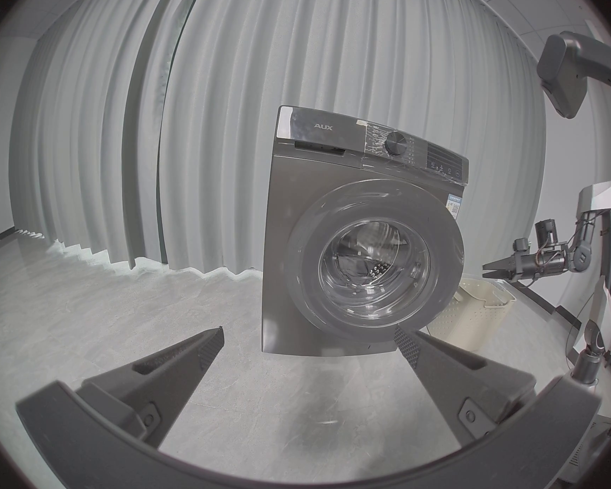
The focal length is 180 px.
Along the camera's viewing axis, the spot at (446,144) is 35.5 in out.
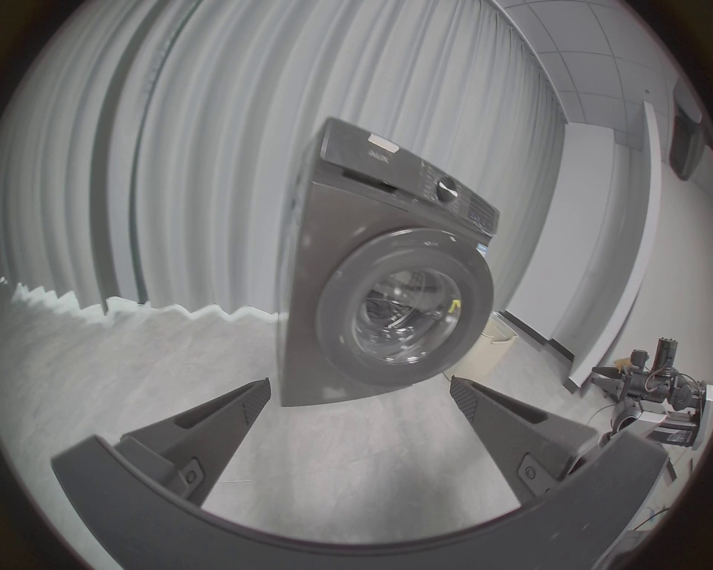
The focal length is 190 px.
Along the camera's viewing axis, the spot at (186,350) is 25.9 in out.
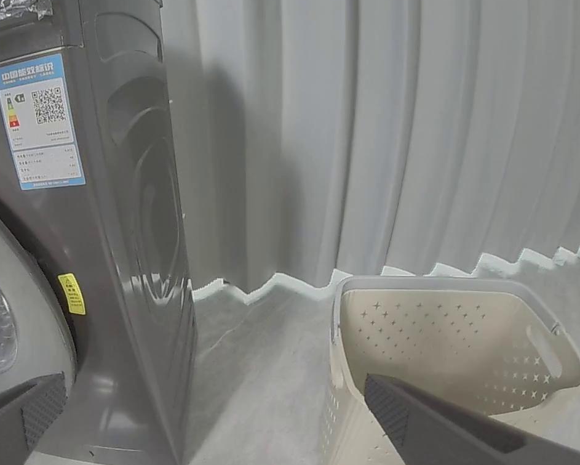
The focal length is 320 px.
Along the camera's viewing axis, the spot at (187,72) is 27.9 in out.
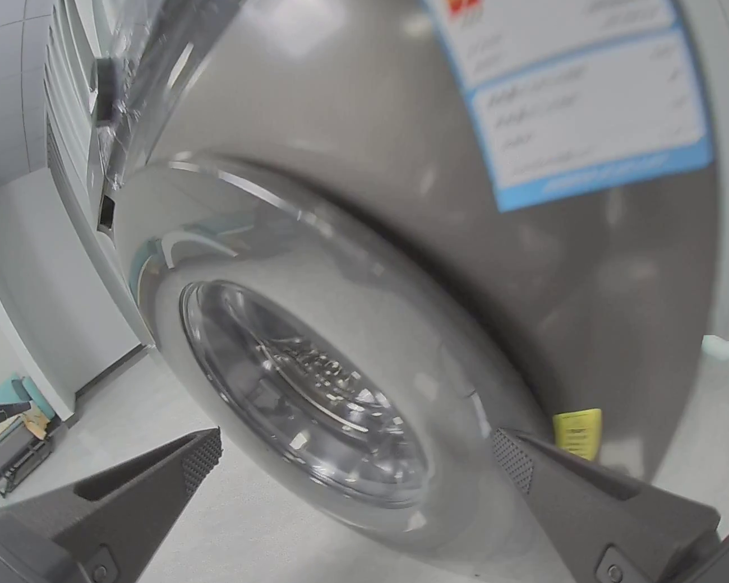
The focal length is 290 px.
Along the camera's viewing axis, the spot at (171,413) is 54.2 in out.
